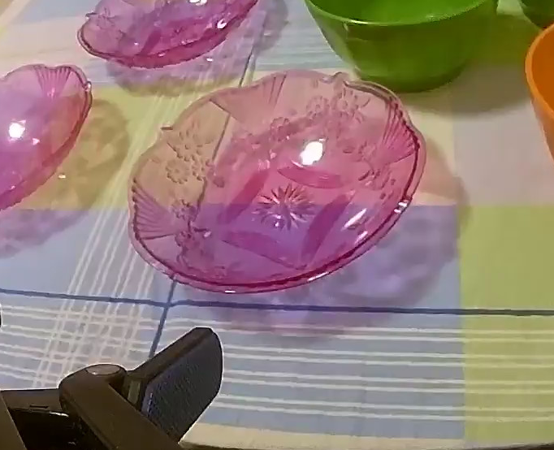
Input: How much distance separates the camera from the point at (517, 146)? (Unit: metres) Format: JSON
Output: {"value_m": 0.382}
Input: Range to the point at (398, 328)? (Unit: metres) Format: JSON
Output: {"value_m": 0.318}
Input: How far away does the point at (552, 28) sit from the point where this was shot? (Unit: metres) Format: JSON
Output: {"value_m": 0.330}
Input: Which sits further from the lens, the point at (96, 402) or the point at (96, 338)? Format: JSON
Output: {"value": "point at (96, 338)"}
Input: Quick one: depth of the point at (231, 240)? (Unit: metres) Format: JSON
Output: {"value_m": 0.387}
